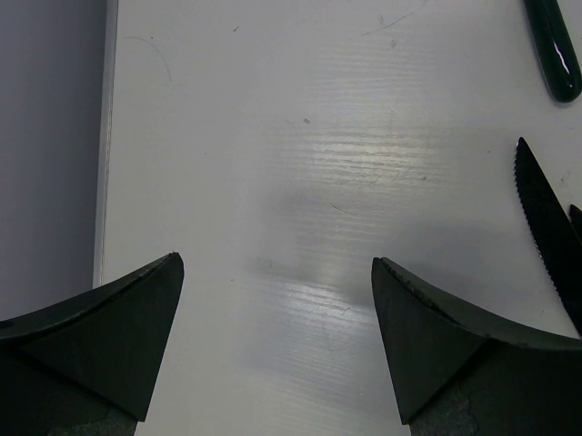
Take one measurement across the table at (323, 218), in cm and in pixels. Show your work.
Real size ≈ 27.5 cm
Edge pixels: (105, 218), (525, 218)
Size in pixels = 525 - 105 = 420 px
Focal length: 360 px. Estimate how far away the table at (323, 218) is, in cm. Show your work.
Depth = focal length * real size / size in pixels = 360 * 27.5 / 420 = 23.6 cm
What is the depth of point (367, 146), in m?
0.207
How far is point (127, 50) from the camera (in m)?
0.255
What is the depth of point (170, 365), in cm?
25.6
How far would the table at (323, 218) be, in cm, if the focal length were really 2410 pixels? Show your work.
Depth = focal length * real size / size in pixels = 2410 * 27.5 / 420 = 157.8 cm
